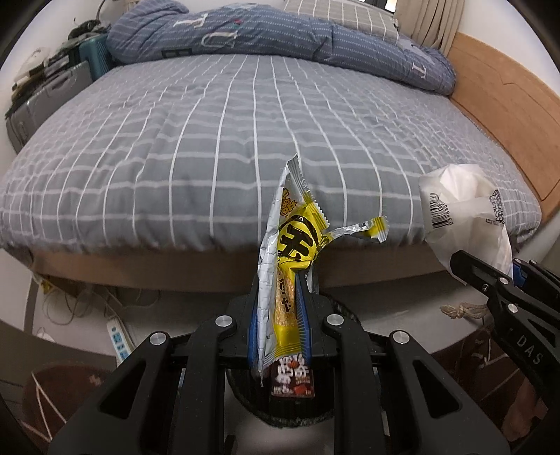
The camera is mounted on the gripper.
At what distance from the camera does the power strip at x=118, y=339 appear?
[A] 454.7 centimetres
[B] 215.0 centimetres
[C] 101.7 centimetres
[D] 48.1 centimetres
D
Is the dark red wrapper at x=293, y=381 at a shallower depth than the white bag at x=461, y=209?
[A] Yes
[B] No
B
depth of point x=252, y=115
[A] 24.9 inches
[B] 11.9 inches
B
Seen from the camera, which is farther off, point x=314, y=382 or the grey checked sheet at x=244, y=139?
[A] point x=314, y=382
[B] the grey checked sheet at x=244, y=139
A
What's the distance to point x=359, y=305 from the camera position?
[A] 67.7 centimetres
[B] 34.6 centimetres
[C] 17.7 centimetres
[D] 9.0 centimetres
A
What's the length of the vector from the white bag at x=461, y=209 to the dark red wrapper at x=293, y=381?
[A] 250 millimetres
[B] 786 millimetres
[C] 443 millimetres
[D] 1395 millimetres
C
